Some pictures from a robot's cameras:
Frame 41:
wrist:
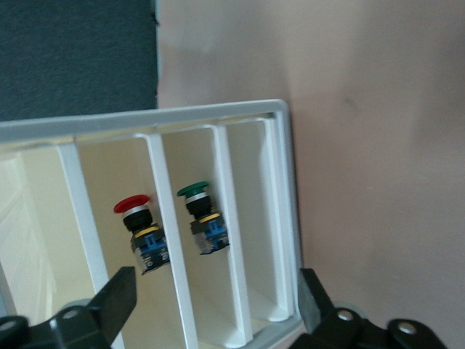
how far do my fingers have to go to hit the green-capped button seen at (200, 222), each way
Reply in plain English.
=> In the end effector's own frame, reaching the green-capped button seen at (200, 222) takes a move of 1.1 inches to the left, 0.1 inches up and 5.5 inches forward.
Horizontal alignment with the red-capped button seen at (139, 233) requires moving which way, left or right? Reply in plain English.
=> To bring the tool in line with the red-capped button seen at (139, 233), nudge it left.
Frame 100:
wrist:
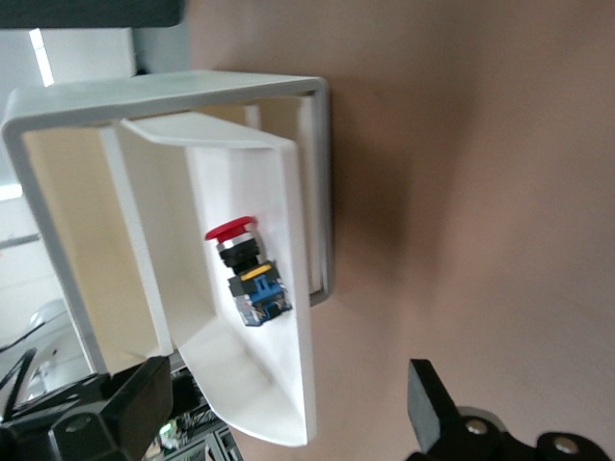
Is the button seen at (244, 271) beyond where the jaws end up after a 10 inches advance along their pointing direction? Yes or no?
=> no
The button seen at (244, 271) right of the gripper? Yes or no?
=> no
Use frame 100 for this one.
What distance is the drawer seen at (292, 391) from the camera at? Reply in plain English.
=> The distance from the camera to the drawer seen at (292, 391) is 14.0 inches.
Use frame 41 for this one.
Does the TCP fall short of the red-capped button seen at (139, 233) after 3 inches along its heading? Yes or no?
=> yes
